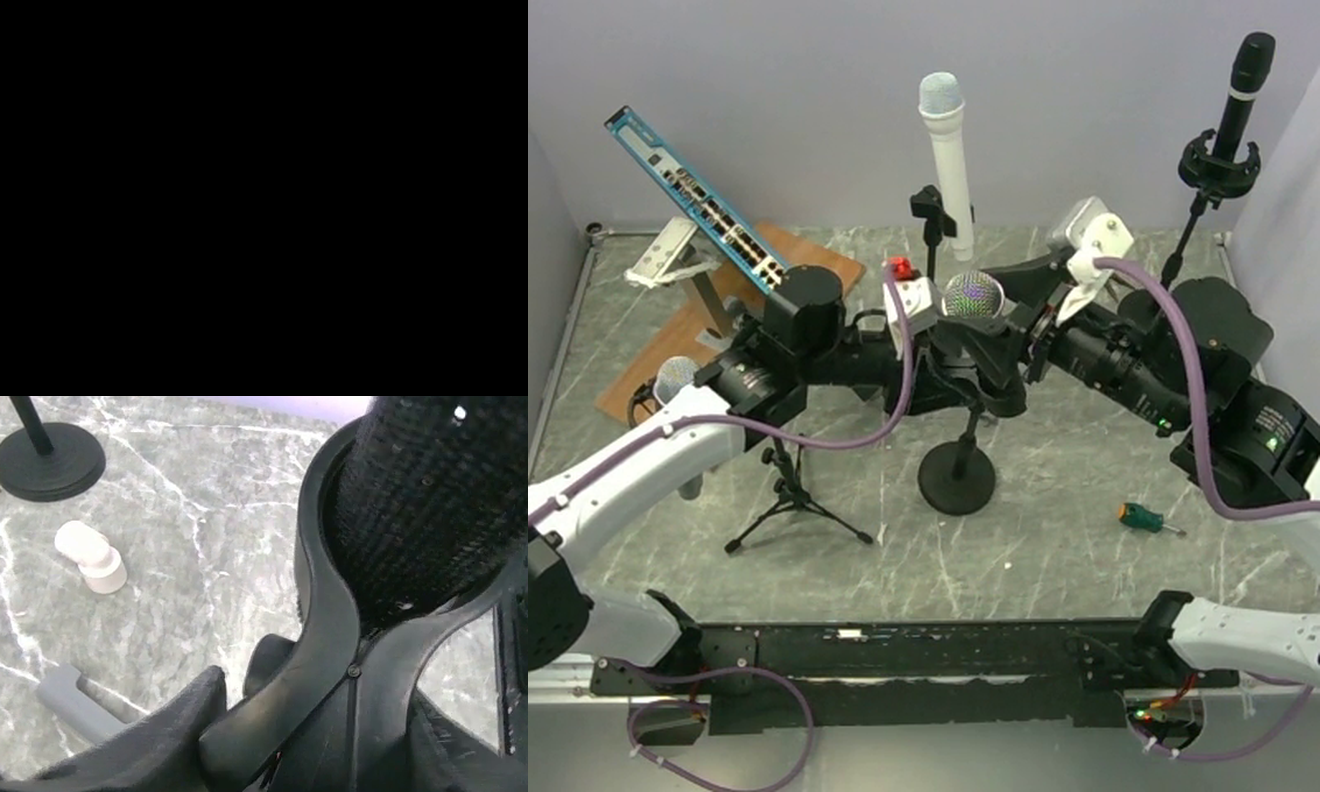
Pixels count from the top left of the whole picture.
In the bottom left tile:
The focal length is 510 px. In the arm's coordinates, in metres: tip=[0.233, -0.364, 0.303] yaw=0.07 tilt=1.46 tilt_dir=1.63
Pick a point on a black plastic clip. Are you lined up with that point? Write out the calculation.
Black plastic clip: at (339, 692)
Spot straight below the gripper: (317, 683)
Offset right in the picture ≈ 0.004 m
Offset up in the picture ≈ -0.020 m
Picture right, in the arm's axes = (cos(yaw), sin(yaw)) = (cos(0.07), sin(0.07)) = (0.998, 0.070)
Picture up, in the arm's axes = (-sin(yaw), cos(yaw)) = (-0.070, 0.998)
Move = offset right * picture right + offset up * picture up = 0.004 * (0.998, 0.070) + (-0.020) * (-0.070, 0.998) = (0.005, -0.020) m
New position = tip + move = (0.233, -0.364) + (0.005, -0.020) = (0.238, -0.384) m
Distance to move = sqrt(0.005^2 + (-0.020)^2) = 0.021 m
Lined up (within 0.02 m)? 0.021 >= 0.02, so no
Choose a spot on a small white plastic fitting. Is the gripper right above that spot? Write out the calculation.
Small white plastic fitting: at (93, 556)
Spot straight below the gripper: (317, 683)
Offset right in the picture ≈ -0.190 m
Offset up in the picture ≈ 0.224 m
Picture right, in the arm's axes = (cos(yaw), sin(yaw)) = (cos(0.07), sin(0.07)) = (0.998, 0.070)
Picture up, in the arm's axes = (-sin(yaw), cos(yaw)) = (-0.070, 0.998)
Move = offset right * picture right + offset up * picture up = -0.190 * (0.998, 0.070) + 0.224 * (-0.070, 0.998) = (-0.205, 0.210) m
New position = tip + move = (0.233, -0.364) + (-0.205, 0.210) = (0.028, -0.154) m
Distance to move = sqrt((-0.205)^2 + 0.210^2) = 0.293 m
Lined up (within 0.02 m)? 0.293 >= 0.02, so no
